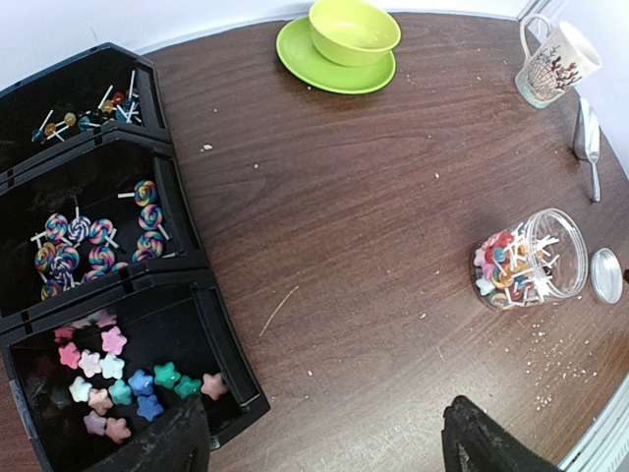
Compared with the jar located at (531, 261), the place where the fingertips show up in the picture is lower.
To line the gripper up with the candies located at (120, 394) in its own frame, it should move 17.0 cm left and 11.7 cm down.
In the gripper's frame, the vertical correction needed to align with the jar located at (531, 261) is 2.8 cm down.
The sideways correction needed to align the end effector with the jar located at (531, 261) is 17.9 cm right.
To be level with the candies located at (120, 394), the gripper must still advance 8.6 cm.
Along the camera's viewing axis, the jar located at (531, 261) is 24.9 cm out.
